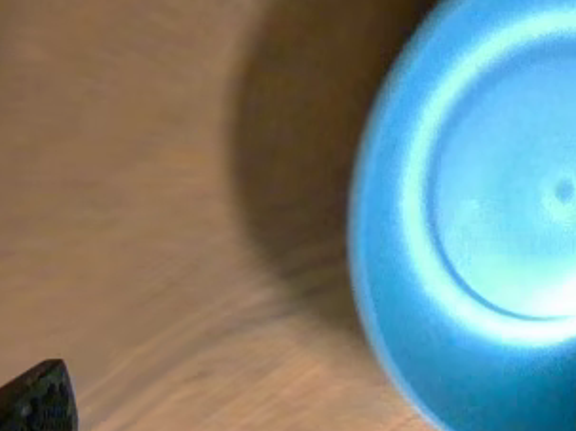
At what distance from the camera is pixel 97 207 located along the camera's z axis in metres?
0.233

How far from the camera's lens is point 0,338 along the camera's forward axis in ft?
0.794

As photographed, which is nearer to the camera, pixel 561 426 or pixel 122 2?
pixel 122 2

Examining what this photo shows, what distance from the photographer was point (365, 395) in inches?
10.55

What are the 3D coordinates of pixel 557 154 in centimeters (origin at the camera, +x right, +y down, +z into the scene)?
(11.0, -2.5, 24.5)

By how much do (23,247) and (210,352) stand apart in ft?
0.269

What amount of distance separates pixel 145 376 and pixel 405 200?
0.125m

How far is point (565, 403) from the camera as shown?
25.3 cm

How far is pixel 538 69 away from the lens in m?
0.234

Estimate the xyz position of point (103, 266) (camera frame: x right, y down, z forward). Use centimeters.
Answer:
(-7.0, 1.9, 24.0)

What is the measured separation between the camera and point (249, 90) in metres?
0.229

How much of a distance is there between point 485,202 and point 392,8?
86mm

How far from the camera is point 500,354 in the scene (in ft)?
0.842

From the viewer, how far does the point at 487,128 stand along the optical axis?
23.9 cm

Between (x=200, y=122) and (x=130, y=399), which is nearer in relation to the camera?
(x=200, y=122)

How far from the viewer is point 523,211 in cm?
25.0

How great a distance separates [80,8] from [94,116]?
3.8cm

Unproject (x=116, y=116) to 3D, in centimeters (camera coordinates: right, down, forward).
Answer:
(-6.2, -3.6, 22.6)

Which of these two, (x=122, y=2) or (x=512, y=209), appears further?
(x=512, y=209)

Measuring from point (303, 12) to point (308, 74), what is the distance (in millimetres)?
23

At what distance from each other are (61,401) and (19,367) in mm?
168
